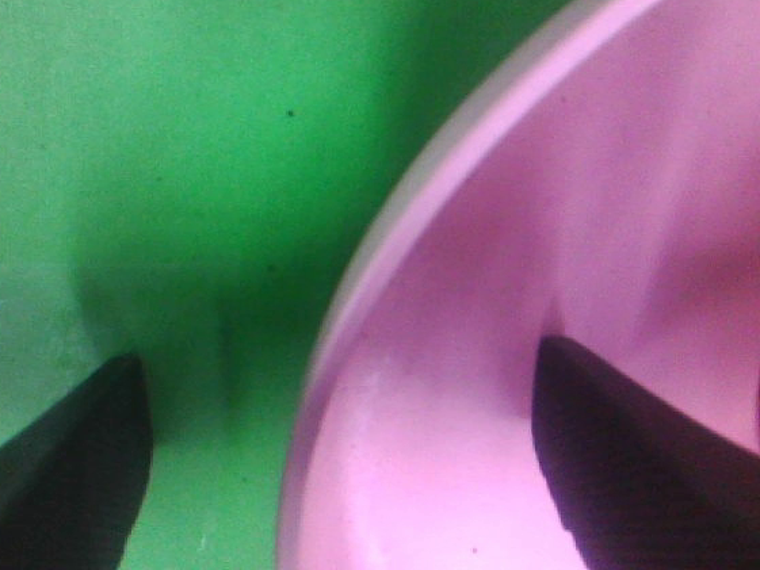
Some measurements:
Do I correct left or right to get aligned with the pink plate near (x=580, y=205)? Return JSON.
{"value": "right"}
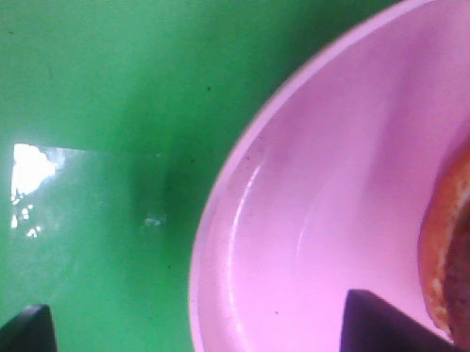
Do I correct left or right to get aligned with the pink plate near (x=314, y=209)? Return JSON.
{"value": "right"}
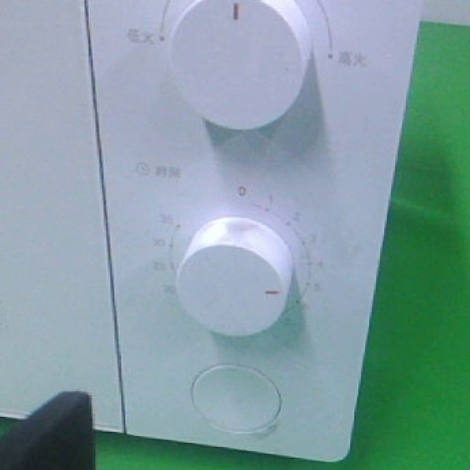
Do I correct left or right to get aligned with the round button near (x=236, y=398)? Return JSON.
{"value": "left"}
